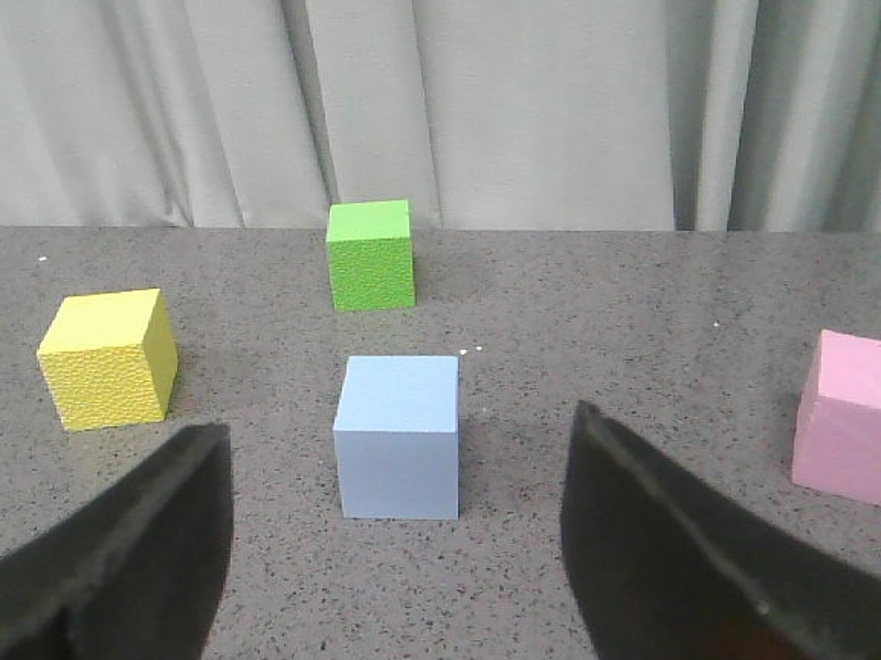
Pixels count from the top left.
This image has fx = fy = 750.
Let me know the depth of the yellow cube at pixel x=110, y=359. 439mm.
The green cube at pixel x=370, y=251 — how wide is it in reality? 61mm.
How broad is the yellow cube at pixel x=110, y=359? 87mm.
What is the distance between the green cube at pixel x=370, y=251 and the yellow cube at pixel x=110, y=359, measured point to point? 187mm.
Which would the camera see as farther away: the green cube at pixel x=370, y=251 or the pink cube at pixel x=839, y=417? The green cube.
